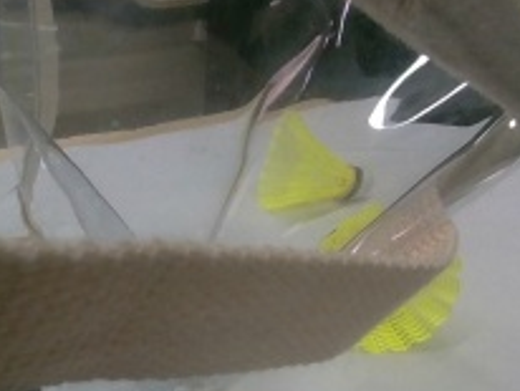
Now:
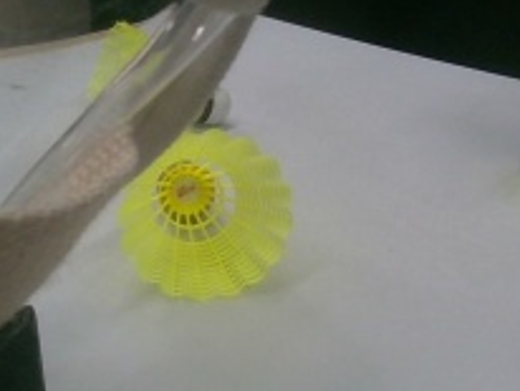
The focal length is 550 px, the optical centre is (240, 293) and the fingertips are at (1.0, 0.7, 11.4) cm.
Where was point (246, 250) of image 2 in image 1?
[411, 312]
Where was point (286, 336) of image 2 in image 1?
[454, 389]
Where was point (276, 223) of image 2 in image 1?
[444, 290]
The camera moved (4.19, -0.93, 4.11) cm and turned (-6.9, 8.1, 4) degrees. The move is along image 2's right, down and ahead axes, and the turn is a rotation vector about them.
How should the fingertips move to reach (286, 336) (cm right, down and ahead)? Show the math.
Match in image 1: (454, 389)
Lens distortion: small
With the camera's turn undone = (454, 389) rotated by (6.9, -8.1, -4) degrees = (370, 307)
Disparity in x = 370 − 286 = 84 px
Pixels from centre = 370 − 240 = 130 px
Depth = (focal length × move right − pixels from centre × move ahead) / disparity = (550 × 4.19 − 130 × 4.11) / 84 = (2304.5 − 534.3) / 84 = 1770.2 / 84 = 21.1 cm
Right of the camera = (x − centre x) × depth / focal length = (286 − 240) × 21.1 / 550 = 1.8 cm
Down from the camera = (y − centre y) × depth / focal length = (336 − 293) × 21.1 / 550 = 1.6 cm
Offset = (right, down, depth) − fingertips = (1.8, 1.6, 21.1) − (1.0, 0.7, 11.4) = (0.8, 0.9, 9.7) cm
Would closing now pinch that exact spot? no
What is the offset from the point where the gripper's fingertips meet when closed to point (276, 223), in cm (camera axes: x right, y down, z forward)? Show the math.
Match in image 1: (444, 290)
Lens distortion: small
With the camera's turn undone = (444, 290) rotated by (6.9, -8.1, -4) degrees = (358, 214)
Disparity in x = 358 − 276 = 82 px
Pixels from centre = 358 − 240 = 118 px
Depth = (focal length × move right − pixels from centre × move ahead) / disparity = (550 × 4.19 − 118 × 4.11) / 82 = (2304.5 − 484.98) / 82 = 1819.52 / 82 = 22.2 cm
Right of the camera = (x − centre x) × depth / focal length = (276 − 240) × 22.2 / 550 = 1.5 cm
Down from the camera = (y − centre y) × depth / focal length = (223 − 293) × 22.2 / 550 = -2.8 cm
Offset = (right, down, depth) − fingertips = (1.5, -2.8, 22.2) − (1.0, 0.7, 11.4) = (0.5, -3.5, 10.8) cm
Would closing now pinch that exact spot? no
